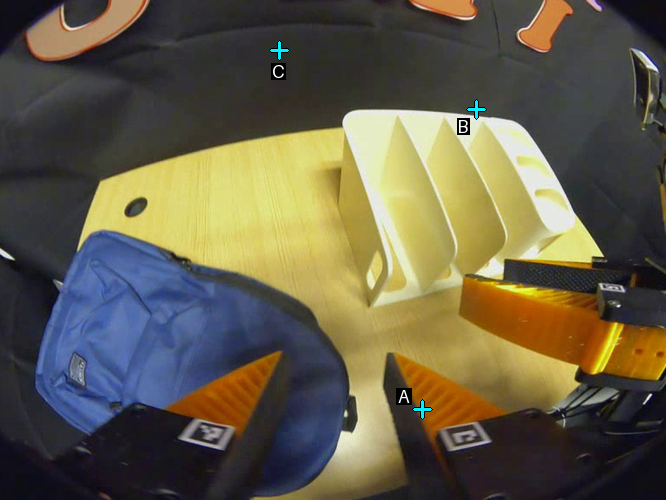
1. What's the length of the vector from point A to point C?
Approx. 55.5cm
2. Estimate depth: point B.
Approx. 47.9cm
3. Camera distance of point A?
Approx. 9.2cm
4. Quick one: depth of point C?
Approx. 35.5cm
